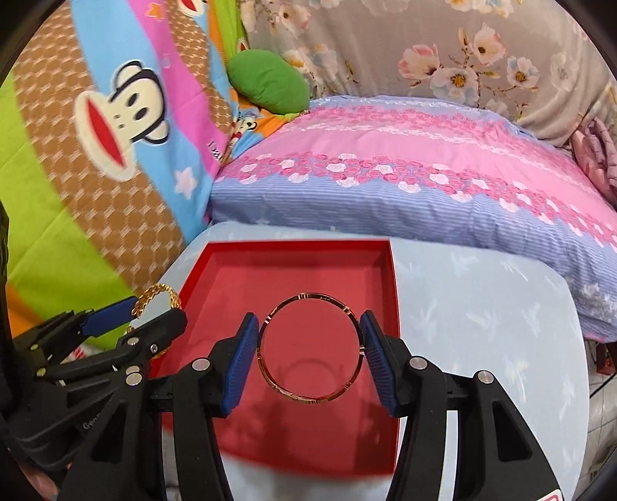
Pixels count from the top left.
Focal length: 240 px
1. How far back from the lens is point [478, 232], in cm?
Close to 30.7 centimetres.
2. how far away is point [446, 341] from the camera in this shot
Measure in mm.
214 millimetres from the camera.
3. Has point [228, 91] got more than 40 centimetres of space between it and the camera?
Yes
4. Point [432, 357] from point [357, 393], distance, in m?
My estimate is 0.085 metres.
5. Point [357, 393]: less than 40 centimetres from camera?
Yes
